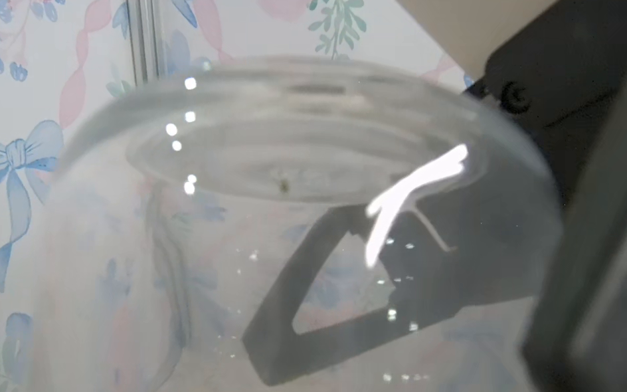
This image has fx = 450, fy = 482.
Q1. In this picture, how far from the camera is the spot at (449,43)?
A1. Depth: 5.2 in.

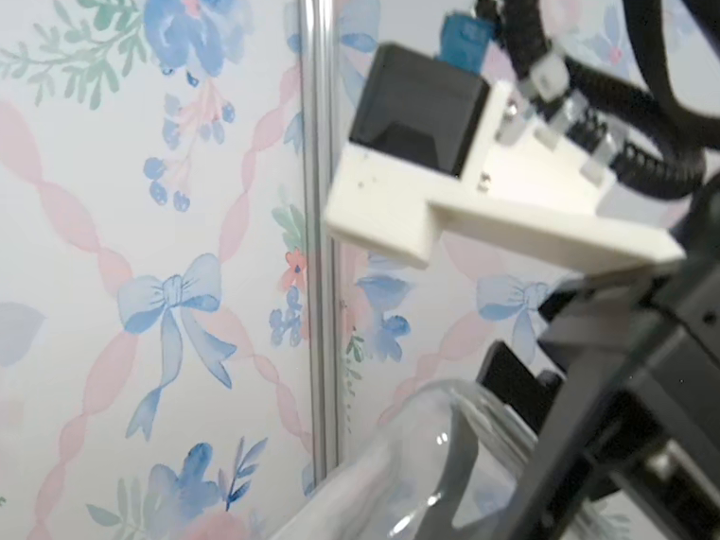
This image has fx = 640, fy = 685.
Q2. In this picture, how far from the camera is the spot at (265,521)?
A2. Depth: 31.2 in.

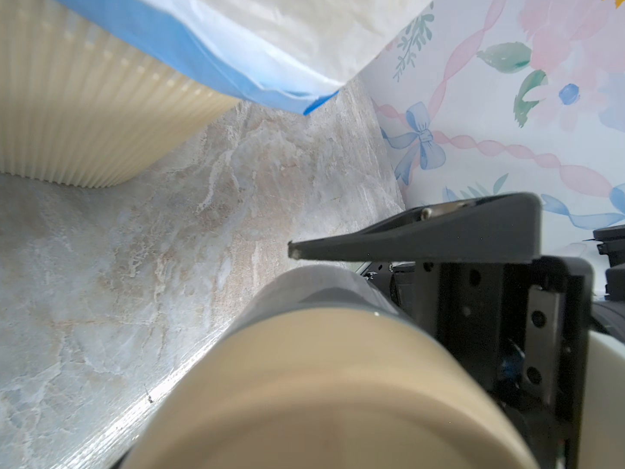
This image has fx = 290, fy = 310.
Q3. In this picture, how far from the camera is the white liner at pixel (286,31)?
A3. Depth: 3.6 in.

